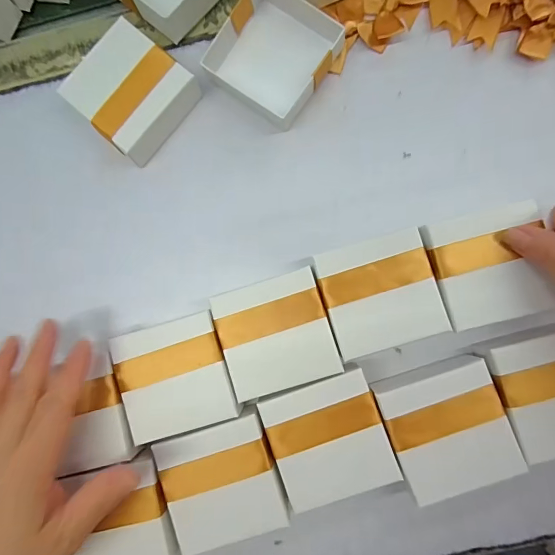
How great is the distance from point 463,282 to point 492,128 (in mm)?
118

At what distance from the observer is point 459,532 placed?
0.881 ft

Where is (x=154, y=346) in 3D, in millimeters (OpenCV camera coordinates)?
(-80, 44, 257)

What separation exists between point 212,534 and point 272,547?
0.048 m

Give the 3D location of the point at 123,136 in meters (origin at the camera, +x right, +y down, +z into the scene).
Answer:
(-0.105, -0.096, 0.262)

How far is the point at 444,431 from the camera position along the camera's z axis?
0.249 metres

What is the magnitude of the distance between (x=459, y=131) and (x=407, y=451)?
0.713ft

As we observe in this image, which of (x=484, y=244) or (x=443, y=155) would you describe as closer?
(x=484, y=244)

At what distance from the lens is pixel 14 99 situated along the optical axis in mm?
290

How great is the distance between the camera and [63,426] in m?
0.224

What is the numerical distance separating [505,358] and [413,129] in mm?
163

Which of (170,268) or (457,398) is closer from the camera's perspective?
(457,398)

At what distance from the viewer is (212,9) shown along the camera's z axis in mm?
287

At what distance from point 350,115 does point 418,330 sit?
0.156m

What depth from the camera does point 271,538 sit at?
27.4 centimetres

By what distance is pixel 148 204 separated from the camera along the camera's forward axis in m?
0.296

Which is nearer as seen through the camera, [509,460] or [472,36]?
[509,460]

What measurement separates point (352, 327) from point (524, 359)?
0.104 meters

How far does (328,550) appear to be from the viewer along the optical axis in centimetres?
27.2

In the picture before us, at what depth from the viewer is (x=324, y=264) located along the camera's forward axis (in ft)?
0.835

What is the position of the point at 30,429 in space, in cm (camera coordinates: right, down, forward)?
(-13.8, 8.4, 21.8)
